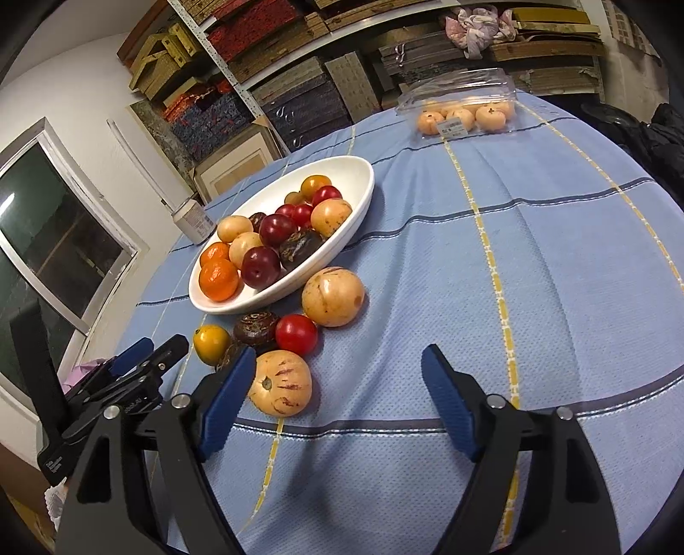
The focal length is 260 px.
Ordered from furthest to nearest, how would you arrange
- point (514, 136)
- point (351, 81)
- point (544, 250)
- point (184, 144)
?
point (184, 144) > point (351, 81) > point (514, 136) > point (544, 250)

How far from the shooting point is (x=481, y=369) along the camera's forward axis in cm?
12.3

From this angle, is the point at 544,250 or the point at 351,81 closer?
the point at 544,250

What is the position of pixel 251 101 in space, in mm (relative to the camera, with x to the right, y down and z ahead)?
(-458, -947, 1095)

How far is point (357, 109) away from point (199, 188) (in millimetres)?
1057

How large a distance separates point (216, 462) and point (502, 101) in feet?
1.657

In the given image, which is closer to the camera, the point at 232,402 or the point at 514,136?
the point at 232,402

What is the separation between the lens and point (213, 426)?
68 mm

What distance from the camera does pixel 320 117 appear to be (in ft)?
3.779

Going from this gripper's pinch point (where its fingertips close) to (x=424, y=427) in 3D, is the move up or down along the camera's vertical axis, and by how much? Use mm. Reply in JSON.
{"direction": "down", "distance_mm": 41}

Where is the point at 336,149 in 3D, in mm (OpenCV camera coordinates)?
(-2, -251, 457)

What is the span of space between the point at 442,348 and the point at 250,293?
19.3cm

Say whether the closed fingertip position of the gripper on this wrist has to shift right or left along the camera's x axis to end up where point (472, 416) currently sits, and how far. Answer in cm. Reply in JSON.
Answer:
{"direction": "right", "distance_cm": 4.1}

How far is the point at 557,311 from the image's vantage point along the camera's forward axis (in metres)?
0.114

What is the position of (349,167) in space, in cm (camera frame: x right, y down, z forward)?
(1.4, -13.9, 30.1)

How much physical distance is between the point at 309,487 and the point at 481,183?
0.283 m

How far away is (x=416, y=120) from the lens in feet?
1.078

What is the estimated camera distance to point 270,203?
37.9 cm

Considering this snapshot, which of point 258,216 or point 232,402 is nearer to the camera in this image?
point 232,402

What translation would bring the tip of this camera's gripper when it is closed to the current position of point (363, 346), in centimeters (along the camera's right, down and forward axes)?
(1.6, 0.7, 4.1)

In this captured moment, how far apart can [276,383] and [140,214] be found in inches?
60.94

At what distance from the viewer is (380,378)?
0.490 feet

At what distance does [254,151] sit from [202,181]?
1.442 feet

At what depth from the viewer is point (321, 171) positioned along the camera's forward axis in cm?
34.5

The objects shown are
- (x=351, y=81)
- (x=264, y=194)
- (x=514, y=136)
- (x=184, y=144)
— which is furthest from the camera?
(x=184, y=144)

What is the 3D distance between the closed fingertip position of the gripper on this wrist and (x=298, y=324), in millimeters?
54

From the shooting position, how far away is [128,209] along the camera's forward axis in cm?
108.2
